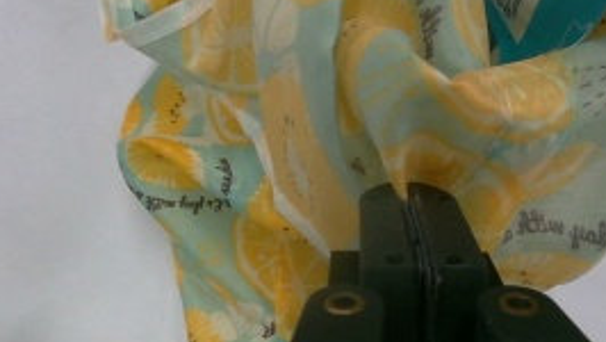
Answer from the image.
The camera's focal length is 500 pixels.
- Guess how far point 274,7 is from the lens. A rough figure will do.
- It's 12 cm away.
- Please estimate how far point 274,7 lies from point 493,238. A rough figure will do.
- 8 cm
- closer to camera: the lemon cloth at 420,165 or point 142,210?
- The lemon cloth at 420,165 is closer.
